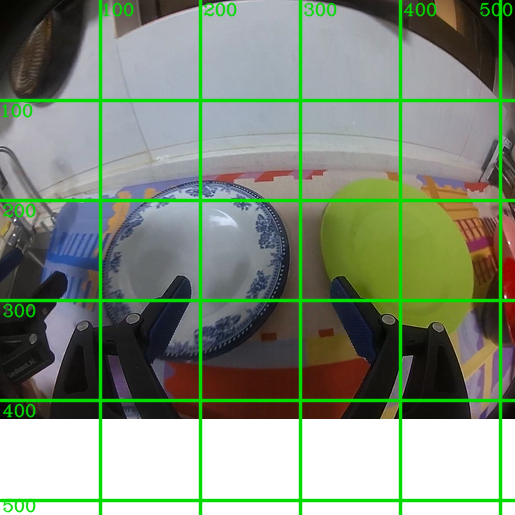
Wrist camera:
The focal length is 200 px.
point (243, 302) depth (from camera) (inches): 6
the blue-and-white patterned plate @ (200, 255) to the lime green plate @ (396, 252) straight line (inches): 9
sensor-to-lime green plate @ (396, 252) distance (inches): 7
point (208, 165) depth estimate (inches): 10
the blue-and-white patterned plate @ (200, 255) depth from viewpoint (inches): 8
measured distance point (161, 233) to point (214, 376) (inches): 7
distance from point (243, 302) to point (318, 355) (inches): 3
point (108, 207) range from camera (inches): 10
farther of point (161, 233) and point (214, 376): point (161, 233)
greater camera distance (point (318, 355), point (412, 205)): point (412, 205)
